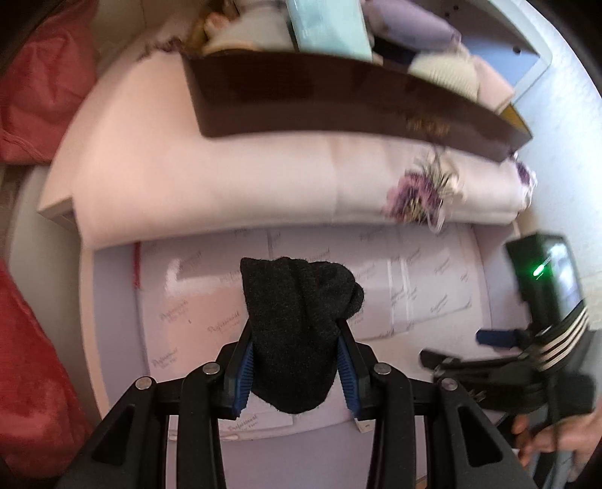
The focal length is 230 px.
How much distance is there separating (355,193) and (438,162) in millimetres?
75

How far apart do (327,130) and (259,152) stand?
38 millimetres

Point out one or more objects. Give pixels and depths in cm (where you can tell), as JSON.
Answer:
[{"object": "dark brown box", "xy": [338, 98], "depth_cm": 8.8}, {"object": "rolled black sock", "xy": [297, 312], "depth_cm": 10.0}, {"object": "mint pack", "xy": [327, 26]}]

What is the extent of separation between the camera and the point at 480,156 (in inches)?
5.23

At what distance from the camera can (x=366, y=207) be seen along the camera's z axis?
0.125 metres

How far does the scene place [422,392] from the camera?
0.198 feet

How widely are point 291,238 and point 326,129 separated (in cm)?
16.3

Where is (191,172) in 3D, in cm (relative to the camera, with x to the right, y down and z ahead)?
(-5.5, -4.2, 10.5)

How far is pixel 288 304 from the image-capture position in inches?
4.00

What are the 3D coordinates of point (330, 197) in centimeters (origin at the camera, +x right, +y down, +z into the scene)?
(1.7, -3.1, 12.0)

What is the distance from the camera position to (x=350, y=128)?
11.0 centimetres

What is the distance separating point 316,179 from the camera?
0.118 meters

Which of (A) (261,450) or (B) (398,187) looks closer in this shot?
(B) (398,187)

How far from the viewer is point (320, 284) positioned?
0.109 m

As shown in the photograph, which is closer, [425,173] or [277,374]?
[277,374]

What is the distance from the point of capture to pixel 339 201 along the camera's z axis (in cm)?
12.2

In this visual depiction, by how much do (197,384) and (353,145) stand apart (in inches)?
5.43

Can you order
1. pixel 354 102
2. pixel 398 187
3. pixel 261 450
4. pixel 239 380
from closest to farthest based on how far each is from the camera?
pixel 239 380 → pixel 354 102 → pixel 398 187 → pixel 261 450
